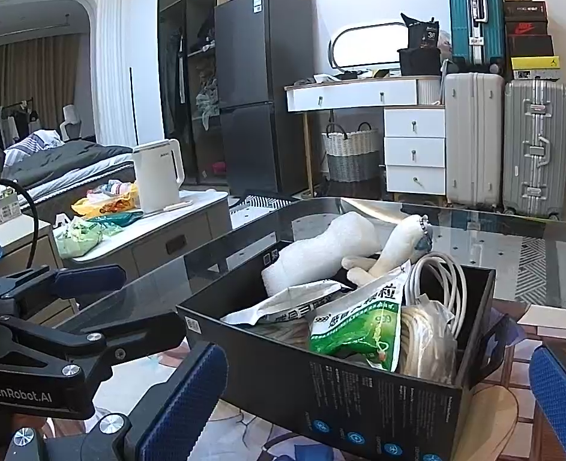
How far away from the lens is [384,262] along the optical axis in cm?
23.5

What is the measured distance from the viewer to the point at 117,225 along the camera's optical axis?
110.8cm

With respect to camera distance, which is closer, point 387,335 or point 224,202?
point 387,335

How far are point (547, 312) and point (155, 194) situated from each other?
116.1 centimetres

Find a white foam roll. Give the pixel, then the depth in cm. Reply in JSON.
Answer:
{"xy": [326, 251], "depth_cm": 25.5}

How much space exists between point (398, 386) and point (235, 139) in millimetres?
2567

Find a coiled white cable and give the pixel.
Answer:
(440, 290)

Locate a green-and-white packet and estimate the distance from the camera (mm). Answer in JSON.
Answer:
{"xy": [362, 326], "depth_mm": 180}

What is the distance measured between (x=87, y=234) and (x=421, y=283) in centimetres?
95.3

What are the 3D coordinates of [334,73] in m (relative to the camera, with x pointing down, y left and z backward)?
(-1.095, -0.308, -2.394)

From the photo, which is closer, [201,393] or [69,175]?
[201,393]

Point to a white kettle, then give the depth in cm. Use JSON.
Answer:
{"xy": [158, 182], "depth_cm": 118.4}

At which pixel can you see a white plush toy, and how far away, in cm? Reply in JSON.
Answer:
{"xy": [398, 248], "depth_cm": 22.7}

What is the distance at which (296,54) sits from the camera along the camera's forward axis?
2.355 meters

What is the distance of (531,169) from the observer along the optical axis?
4.838 feet

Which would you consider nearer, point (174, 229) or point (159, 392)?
point (159, 392)

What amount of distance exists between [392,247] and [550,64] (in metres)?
1.839

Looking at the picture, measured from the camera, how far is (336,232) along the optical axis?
10.07 inches

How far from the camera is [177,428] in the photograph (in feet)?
0.234

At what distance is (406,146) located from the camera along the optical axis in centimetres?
189.3

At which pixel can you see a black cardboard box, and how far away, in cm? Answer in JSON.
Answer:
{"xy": [362, 404], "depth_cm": 16.0}

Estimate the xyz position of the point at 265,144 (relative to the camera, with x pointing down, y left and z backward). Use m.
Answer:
(-0.564, 0.130, -2.412)

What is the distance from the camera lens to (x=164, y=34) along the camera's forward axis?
2814mm
